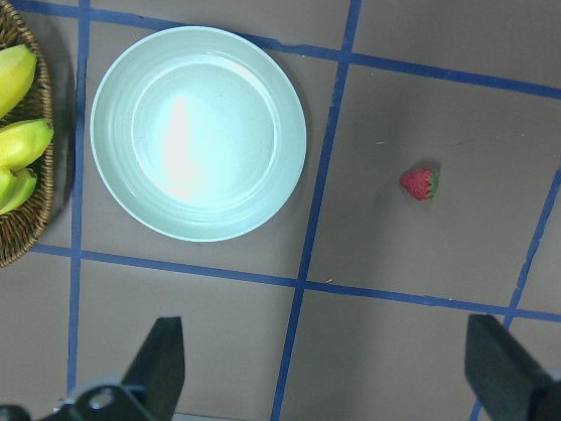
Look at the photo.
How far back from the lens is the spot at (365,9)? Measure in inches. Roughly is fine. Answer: 17 inches
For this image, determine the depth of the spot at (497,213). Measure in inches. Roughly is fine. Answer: 19 inches
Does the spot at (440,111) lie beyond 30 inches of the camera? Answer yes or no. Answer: no
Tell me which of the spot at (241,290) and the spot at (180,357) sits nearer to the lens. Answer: the spot at (180,357)
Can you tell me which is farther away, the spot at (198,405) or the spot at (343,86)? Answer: the spot at (198,405)
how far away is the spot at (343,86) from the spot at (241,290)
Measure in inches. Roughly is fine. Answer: 9 inches
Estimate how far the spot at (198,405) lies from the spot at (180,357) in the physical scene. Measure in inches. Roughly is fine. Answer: 18 inches
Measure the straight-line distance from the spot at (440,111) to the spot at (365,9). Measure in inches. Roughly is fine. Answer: 5 inches
